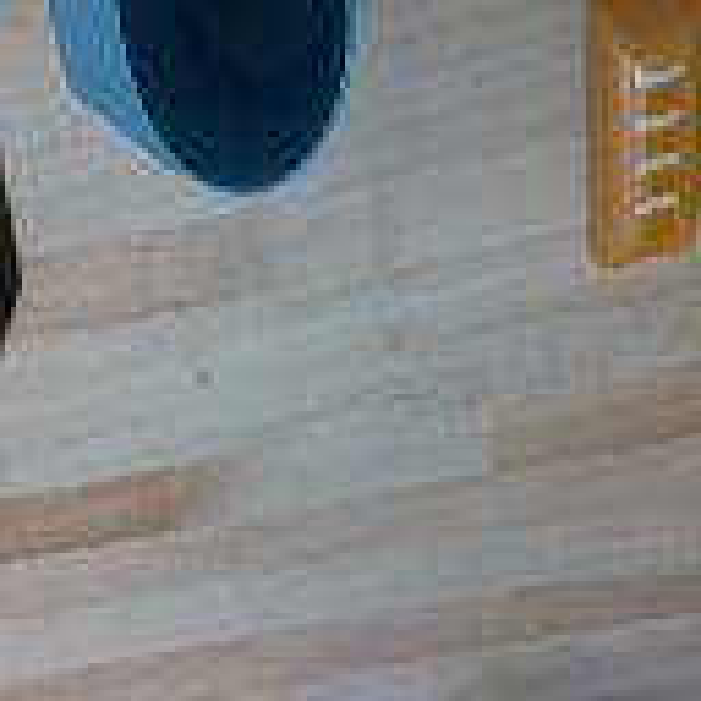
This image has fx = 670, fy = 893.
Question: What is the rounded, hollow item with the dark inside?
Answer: A blue cup

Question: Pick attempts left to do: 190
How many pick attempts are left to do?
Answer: 190 pick attempts

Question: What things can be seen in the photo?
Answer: A blue cup, an orange object with pale stripes, and part of a dark object at the left edge, on a wooden surface.

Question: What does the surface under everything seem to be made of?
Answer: Wood

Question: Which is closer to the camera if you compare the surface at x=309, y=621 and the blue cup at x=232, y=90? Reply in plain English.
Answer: In the depth comparison of the surface at x=309, y=621 and the blue cup at x=232, y=90, the closer one is the blue cup at x=232, y=90.

